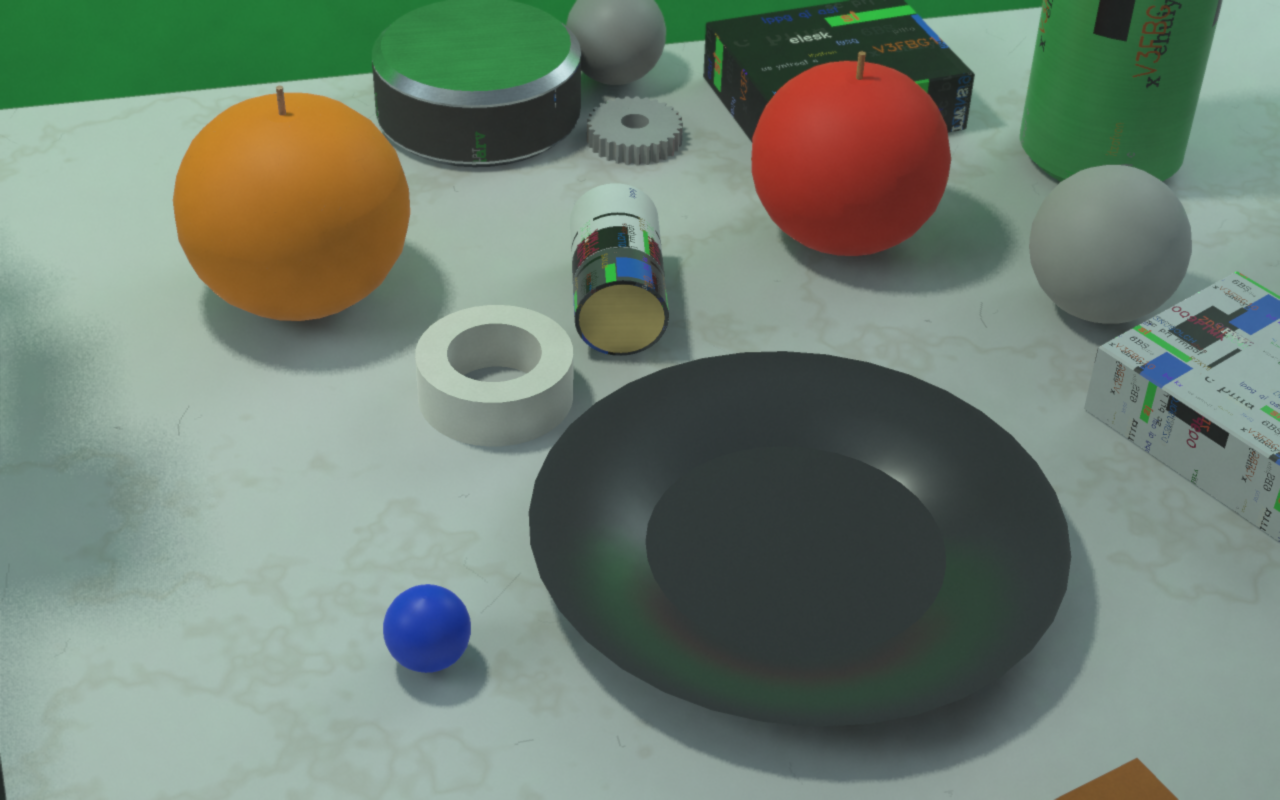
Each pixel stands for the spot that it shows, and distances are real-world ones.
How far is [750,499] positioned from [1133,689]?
5.20 inches

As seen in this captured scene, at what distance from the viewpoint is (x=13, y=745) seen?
1.710ft

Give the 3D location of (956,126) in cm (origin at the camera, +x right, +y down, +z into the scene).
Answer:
(13.2, -11.4, 78.1)

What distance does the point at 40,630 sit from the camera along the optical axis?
1.820 feet

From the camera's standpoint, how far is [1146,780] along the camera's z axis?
0.475 m

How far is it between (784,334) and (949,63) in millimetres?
169

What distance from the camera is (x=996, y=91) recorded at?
810mm

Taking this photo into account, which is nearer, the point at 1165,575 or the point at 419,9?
the point at 1165,575

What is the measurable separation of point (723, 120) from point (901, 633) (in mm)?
299

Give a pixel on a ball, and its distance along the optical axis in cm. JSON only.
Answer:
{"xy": [618, 38], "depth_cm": 77.6}

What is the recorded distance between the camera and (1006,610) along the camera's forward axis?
55.3 cm

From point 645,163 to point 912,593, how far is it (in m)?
0.257

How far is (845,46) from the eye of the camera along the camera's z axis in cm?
78.1

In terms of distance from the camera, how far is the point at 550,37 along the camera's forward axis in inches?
30.14

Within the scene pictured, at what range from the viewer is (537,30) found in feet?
2.526

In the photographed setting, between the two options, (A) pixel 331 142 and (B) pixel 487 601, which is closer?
(B) pixel 487 601

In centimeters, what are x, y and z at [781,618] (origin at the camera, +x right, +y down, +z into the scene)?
(4.2, 6.5, 56.0)

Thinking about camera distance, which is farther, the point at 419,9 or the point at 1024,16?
the point at 1024,16
